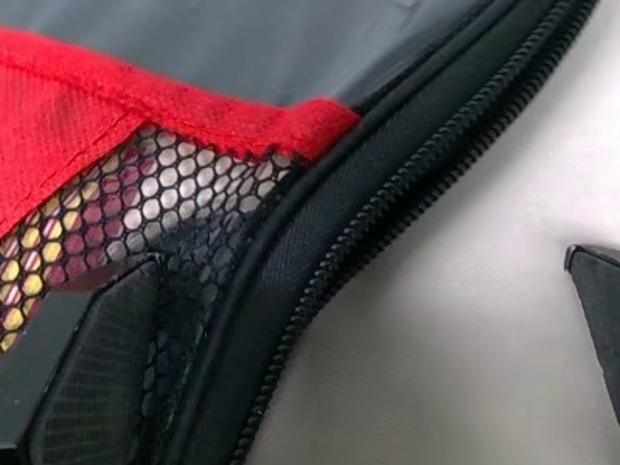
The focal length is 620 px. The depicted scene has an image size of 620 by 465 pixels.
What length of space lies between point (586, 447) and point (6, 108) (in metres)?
0.122

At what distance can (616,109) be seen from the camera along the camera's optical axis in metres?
0.114

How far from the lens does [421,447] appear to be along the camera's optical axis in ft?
0.330

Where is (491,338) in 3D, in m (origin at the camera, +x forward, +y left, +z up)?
(0.104, -0.031, -0.018)

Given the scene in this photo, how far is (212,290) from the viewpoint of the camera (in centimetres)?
9.3

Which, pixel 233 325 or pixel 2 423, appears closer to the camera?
pixel 2 423

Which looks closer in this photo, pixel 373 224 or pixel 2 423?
pixel 2 423

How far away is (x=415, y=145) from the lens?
9.9 cm

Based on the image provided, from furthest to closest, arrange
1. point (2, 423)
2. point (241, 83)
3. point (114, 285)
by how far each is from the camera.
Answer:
point (241, 83) → point (114, 285) → point (2, 423)

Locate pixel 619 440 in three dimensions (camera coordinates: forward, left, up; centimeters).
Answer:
(9.6, -4.8, -3.2)

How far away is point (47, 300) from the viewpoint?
75 mm

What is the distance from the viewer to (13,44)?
0.129 m

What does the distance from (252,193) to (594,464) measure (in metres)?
0.067

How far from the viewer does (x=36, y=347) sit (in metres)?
0.068

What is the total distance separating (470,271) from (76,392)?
0.227ft

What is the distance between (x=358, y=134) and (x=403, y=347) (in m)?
0.038

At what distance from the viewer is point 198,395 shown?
88 millimetres

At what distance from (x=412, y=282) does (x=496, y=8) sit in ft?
0.163

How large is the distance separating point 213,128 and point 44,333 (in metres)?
0.046

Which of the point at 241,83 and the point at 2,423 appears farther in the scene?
the point at 241,83

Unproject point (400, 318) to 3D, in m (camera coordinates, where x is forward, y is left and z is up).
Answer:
(0.108, -0.016, -0.015)

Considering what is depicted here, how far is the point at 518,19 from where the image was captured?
104 mm

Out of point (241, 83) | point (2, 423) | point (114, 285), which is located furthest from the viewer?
point (241, 83)
